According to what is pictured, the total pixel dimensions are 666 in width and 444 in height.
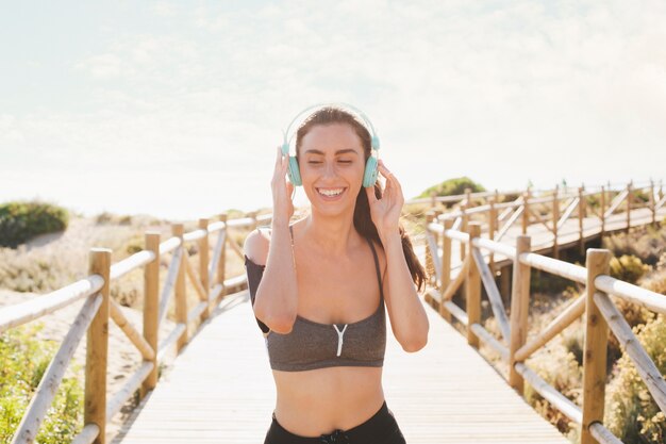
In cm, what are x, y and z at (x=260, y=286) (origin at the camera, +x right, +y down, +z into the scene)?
(-23, 21, 196)

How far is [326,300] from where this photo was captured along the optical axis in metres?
2.05

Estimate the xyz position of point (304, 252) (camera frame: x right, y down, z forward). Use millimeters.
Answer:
(-99, 108, 2168)

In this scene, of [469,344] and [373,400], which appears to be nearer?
[373,400]

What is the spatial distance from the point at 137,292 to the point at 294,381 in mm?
9150

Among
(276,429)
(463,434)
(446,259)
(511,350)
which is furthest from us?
(446,259)

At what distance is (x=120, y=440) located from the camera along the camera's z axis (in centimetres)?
402

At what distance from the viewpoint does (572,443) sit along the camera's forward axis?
13.6 feet

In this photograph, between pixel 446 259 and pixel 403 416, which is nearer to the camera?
pixel 403 416

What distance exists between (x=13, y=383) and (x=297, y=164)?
11.6 ft

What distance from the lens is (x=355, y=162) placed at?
2.04 m

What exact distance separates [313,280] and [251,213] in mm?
9244

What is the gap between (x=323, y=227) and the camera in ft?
7.17

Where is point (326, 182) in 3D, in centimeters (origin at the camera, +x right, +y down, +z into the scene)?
(-2, -13, 200)

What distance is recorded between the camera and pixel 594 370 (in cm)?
360

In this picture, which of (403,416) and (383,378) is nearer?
(403,416)

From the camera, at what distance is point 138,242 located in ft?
63.9

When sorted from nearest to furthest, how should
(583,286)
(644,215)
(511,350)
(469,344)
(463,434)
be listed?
(463,434) → (511,350) → (469,344) → (583,286) → (644,215)

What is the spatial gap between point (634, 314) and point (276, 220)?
6.96 metres

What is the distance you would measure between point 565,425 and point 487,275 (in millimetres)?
1510

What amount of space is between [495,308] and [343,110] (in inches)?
158

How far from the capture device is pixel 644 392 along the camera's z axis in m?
4.91

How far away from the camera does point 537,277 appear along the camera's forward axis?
14.0 meters
